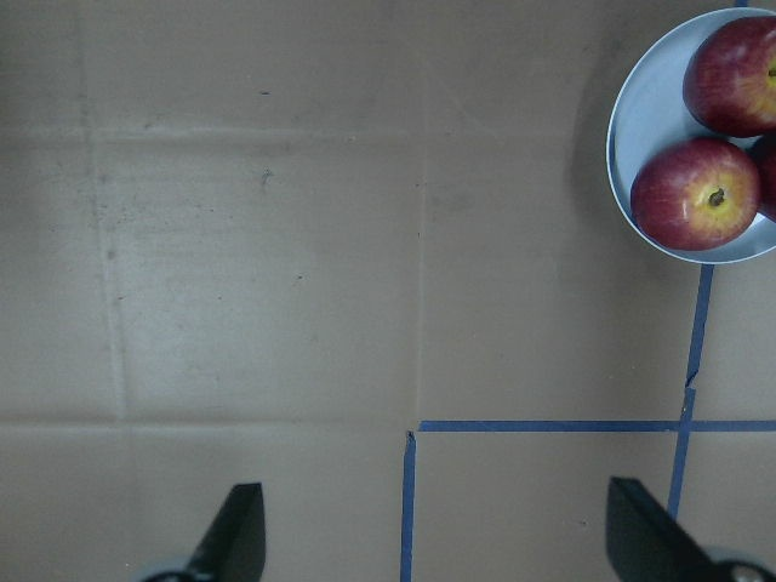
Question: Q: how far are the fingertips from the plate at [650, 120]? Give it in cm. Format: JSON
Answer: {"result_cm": 37.1}

